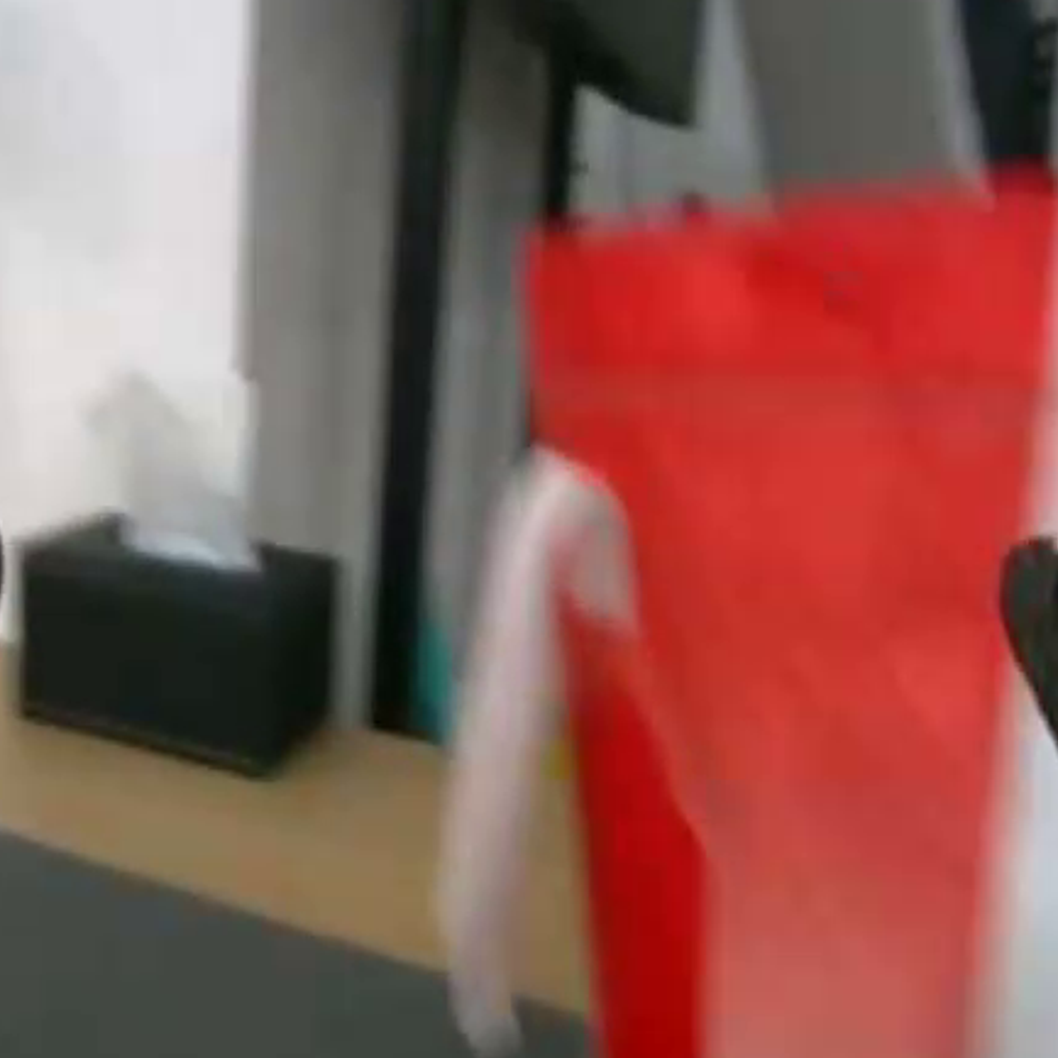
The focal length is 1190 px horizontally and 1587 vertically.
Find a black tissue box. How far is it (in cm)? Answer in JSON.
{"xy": [186, 658], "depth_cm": 79.4}
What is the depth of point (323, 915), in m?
0.652
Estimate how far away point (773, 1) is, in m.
1.771
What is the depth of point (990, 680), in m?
0.179
